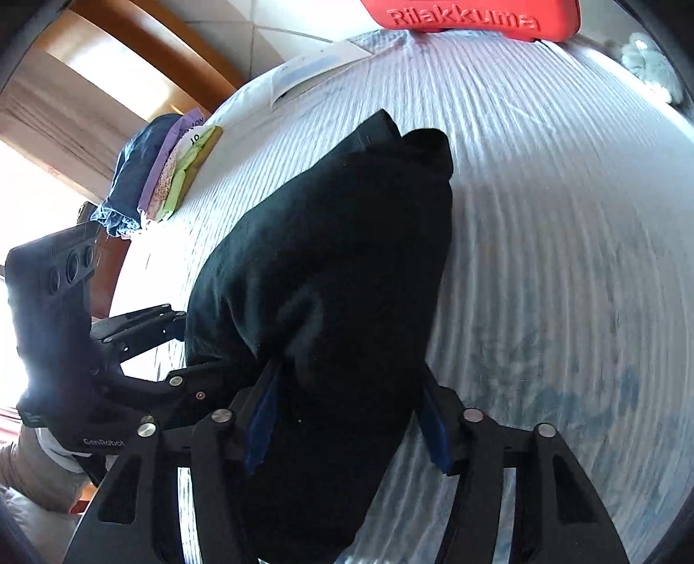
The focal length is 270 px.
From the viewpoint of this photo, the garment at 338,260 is 4.0 inches away.
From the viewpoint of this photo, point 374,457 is 4.1 inches away.
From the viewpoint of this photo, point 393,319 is 3.8 inches away.
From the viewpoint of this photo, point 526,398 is 3.6 inches away.
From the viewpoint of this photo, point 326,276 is 3.9 inches away.
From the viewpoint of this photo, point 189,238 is 11.2 inches away.
